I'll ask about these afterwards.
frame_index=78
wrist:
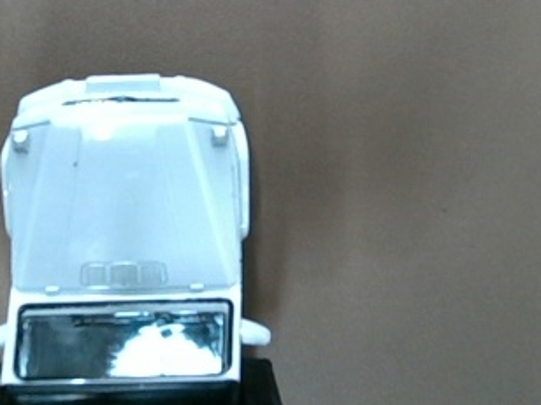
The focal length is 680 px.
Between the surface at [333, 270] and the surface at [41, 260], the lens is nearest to the surface at [41, 260].
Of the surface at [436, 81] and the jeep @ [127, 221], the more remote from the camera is the surface at [436, 81].
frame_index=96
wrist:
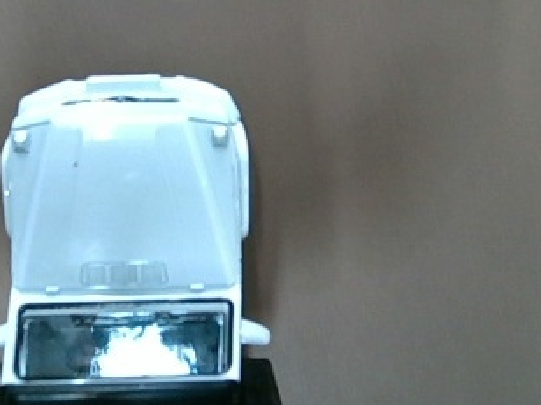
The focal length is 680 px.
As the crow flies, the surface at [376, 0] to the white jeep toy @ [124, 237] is 81 millimeters.
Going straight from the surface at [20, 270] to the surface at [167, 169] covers 36 millimeters.
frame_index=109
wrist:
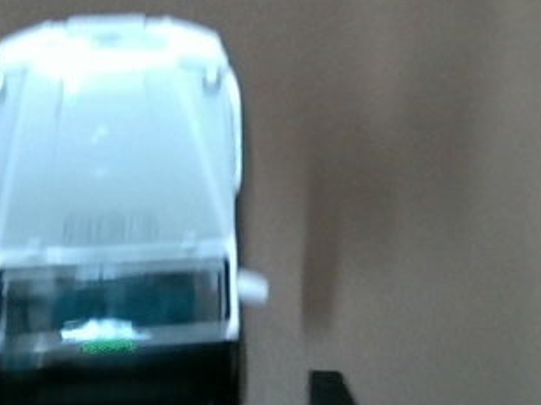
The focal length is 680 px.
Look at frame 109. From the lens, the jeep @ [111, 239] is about 127 millimeters away.
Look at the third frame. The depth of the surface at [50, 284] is 124 millimeters.
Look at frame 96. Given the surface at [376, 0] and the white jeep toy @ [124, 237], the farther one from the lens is the surface at [376, 0].
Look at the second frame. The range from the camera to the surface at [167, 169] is 136 millimeters.
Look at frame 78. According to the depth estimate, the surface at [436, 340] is 184 millimeters from the camera.
